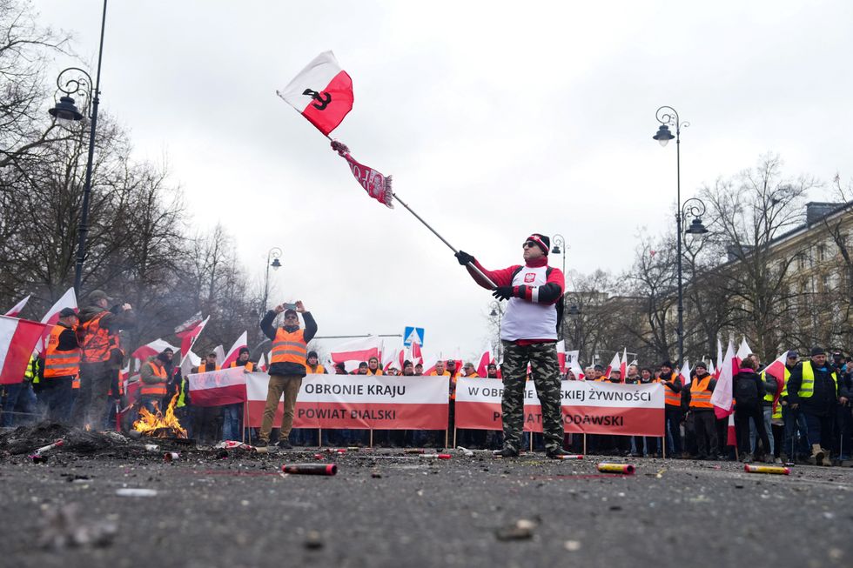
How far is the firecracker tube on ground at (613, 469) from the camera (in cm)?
678.1
